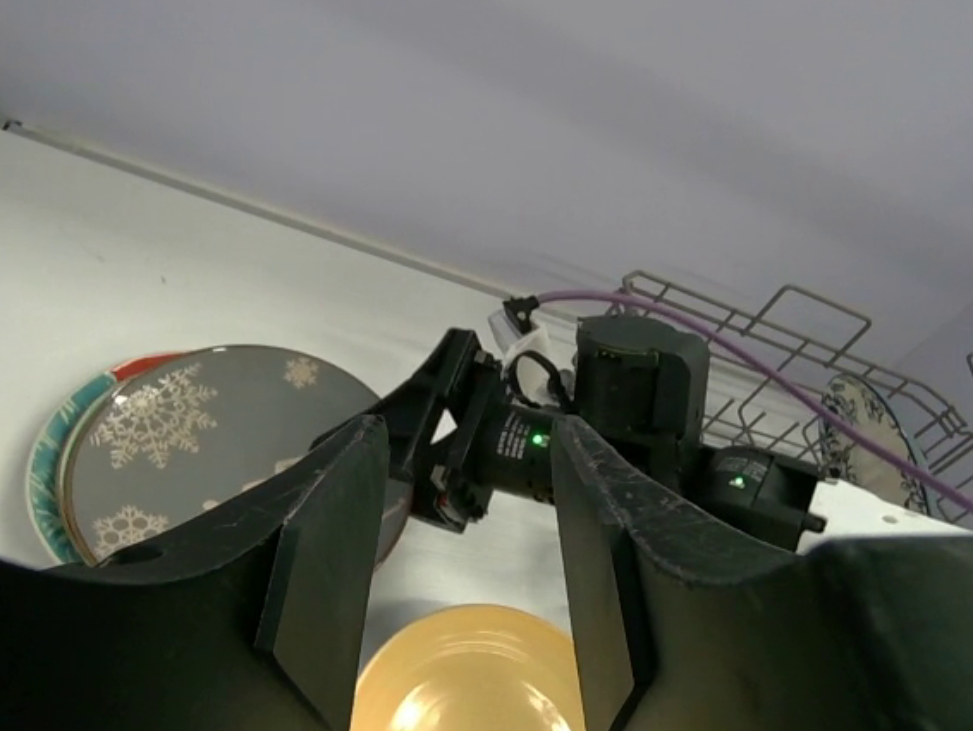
The z-distance from the camera to the red-and-teal plate at [47, 482] is 40 centimetres.
Relative to the gripper, the red-and-teal plate at [47, 482] is on the left.
The yellow-orange plate at [456, 688] sits 42 centimetres from the camera.
